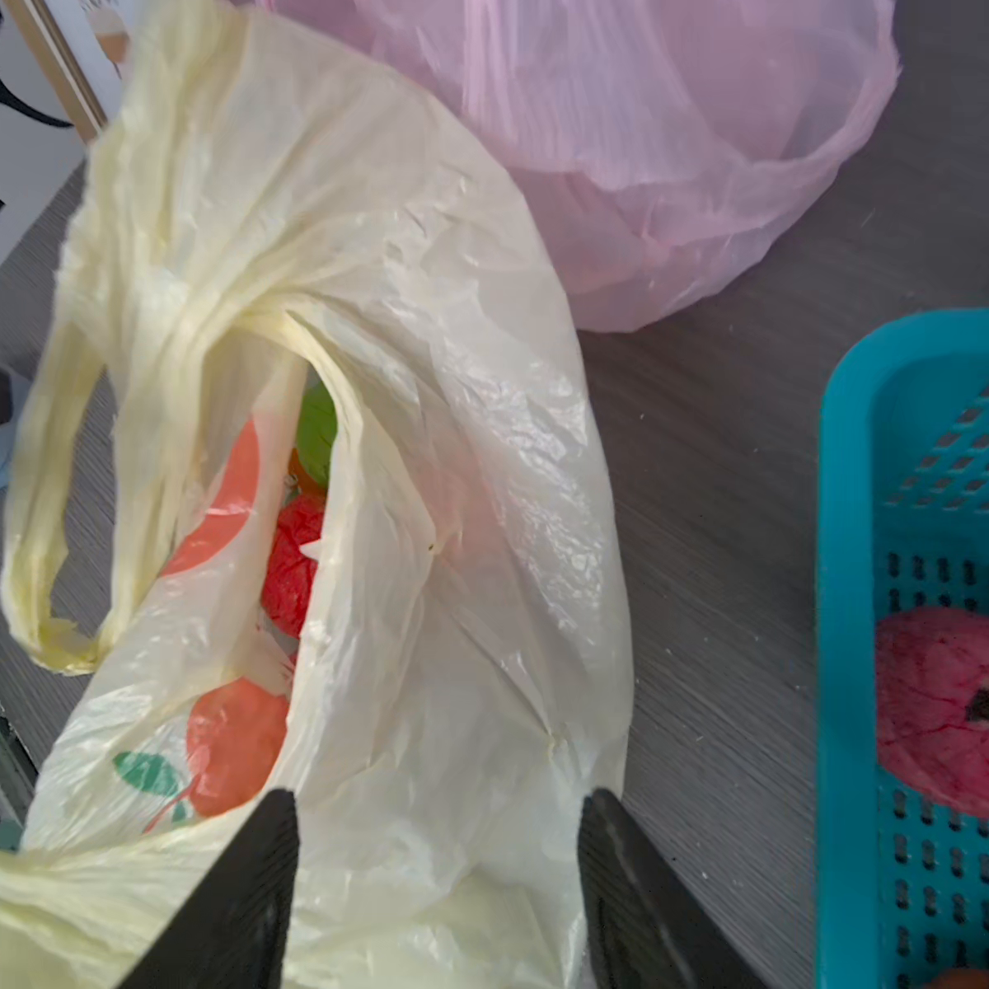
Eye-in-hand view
Q1. Guess how far the bag near (297, 228) is from the lens.
A) 4.4 cm
B) 8.0 cm
C) 14.6 cm
D) 26.6 cm
A1. C

Q2. Give the vertical distance between the gripper's pointing direction and the bag near (297, 228) in the hand-mounted camera view.
A) down by 8.2 cm
B) up by 8.2 cm
A2. B

Q3. In order to align with the bag near (297, 228), should the arm translate left or right?
A) left
B) right
A3. A

